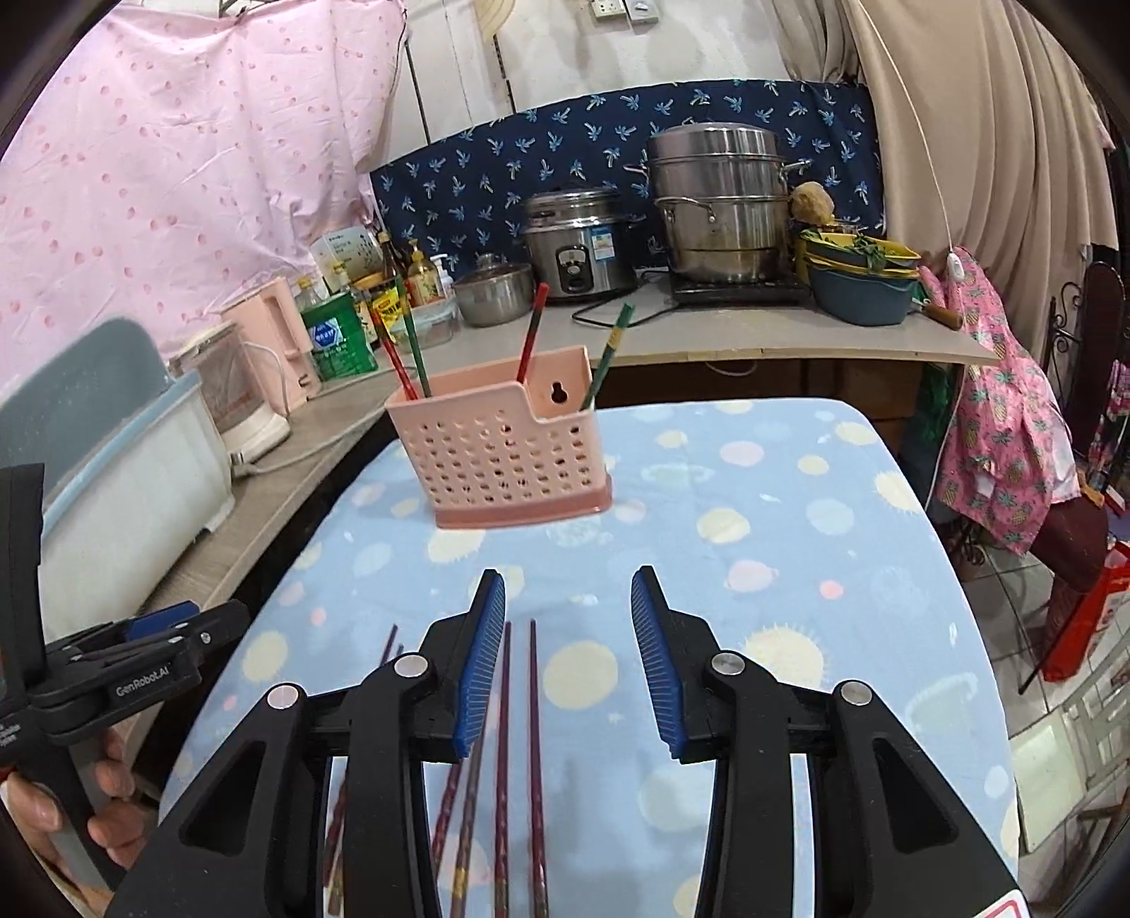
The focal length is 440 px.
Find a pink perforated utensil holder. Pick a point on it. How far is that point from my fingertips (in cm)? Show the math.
Where the fingertips would meet: pixel (571, 595), depth ≈ 12.9 cm
Pink perforated utensil holder: pixel (500, 450), depth ≈ 38.9 cm
Ahead = object depth - fingertip depth = 38.9 - 12.9 = 26.0 cm
Right of the fingertips ≈ -6.2 cm
Down from the fingertips ≈ -5.8 cm
Total distance = √(ahead² + right² + down²) = √(26.0² + (-6.2)² + (-5.8)²) = 27.4 cm
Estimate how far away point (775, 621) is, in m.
0.282
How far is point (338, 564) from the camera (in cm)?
43.3
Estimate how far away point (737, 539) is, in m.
0.356
